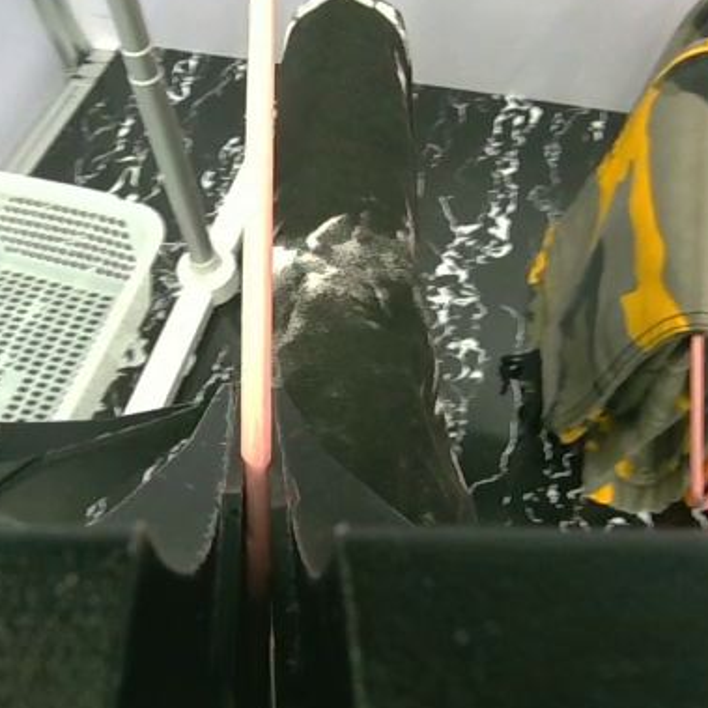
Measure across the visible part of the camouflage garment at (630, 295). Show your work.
Real span ≈ 32.1 cm
Edge pixels: (601, 501), (666, 45)
Apparent span = √((666 - 601)² + (501 - 45)²) = 461 px
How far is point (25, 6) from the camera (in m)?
0.892
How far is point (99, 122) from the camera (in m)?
0.879
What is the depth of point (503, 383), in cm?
61.4
